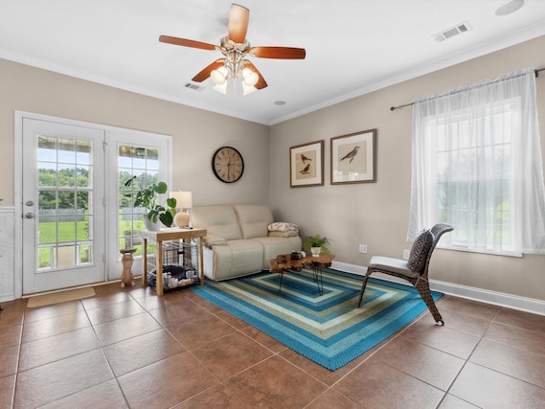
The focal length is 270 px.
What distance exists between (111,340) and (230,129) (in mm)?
3695

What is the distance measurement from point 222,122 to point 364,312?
146 inches

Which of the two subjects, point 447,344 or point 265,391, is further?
point 447,344

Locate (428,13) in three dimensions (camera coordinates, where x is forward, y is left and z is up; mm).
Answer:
(2408, -1352, 1655)

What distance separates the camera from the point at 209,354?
6.36ft

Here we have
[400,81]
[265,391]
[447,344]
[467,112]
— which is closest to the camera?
[265,391]

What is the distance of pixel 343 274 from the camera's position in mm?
4030

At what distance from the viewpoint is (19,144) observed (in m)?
2.98

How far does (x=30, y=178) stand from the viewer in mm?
3061

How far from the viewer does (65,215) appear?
3303mm

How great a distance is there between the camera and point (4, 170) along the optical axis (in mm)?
2904

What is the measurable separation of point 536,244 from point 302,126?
347cm

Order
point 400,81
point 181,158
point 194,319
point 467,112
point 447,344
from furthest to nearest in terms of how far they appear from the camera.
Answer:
1. point 181,158
2. point 400,81
3. point 467,112
4. point 194,319
5. point 447,344

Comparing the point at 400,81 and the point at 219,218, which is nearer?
the point at 400,81

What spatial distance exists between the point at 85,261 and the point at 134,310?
1300 millimetres

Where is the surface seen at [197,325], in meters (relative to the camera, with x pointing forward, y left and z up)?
(2.40, 0.66, -1.06)

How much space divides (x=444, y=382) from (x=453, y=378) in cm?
8

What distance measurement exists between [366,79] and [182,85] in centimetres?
250

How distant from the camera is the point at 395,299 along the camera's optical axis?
3.00 m

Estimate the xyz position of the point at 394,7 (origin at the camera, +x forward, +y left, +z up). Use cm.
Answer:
(232, -102, 165)

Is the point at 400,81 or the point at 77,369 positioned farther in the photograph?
the point at 400,81

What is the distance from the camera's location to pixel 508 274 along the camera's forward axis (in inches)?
110

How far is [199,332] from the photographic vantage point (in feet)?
7.41
